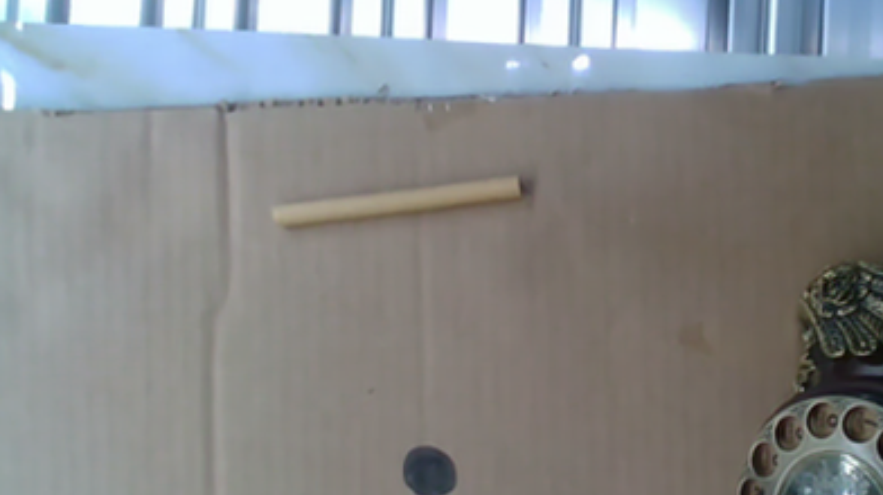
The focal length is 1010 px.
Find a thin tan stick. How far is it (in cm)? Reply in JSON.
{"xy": [397, 201], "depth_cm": 41.9}
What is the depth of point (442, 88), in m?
0.430
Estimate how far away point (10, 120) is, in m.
0.420
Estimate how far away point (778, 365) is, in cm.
41.9
